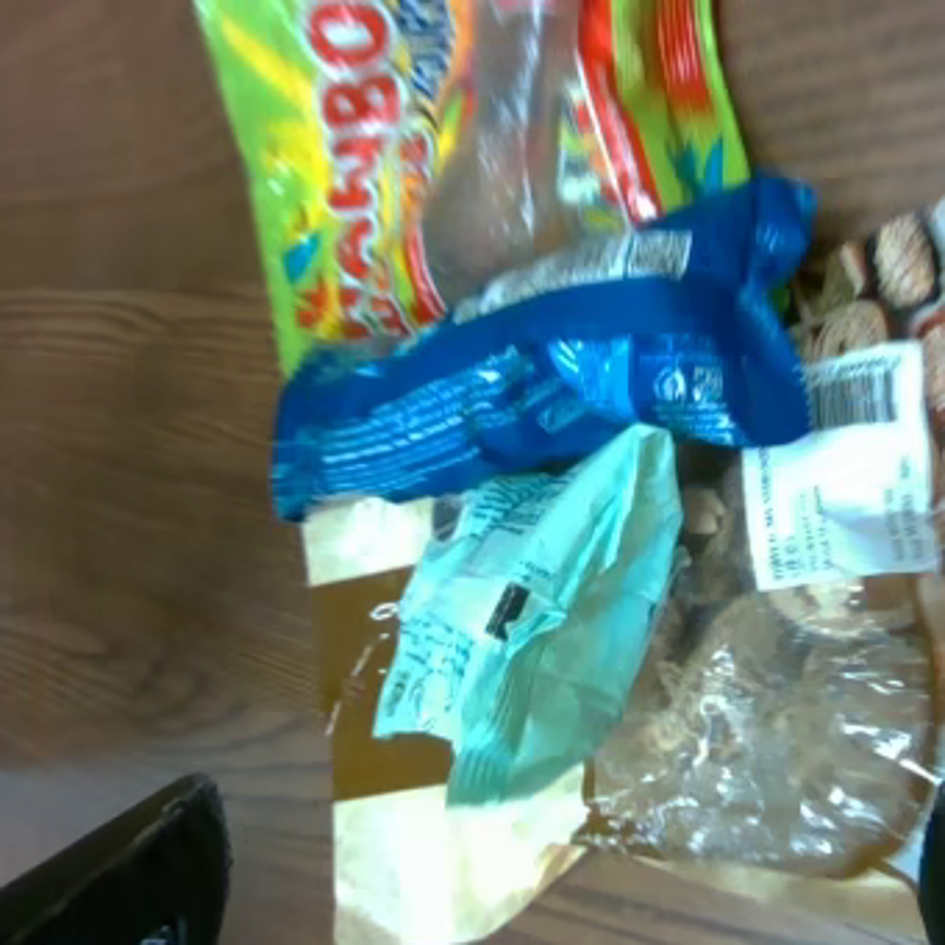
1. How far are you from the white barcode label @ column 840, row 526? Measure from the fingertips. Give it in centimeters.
11.2
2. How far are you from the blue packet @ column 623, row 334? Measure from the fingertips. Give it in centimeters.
10.9
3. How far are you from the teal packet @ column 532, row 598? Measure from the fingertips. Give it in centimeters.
7.9
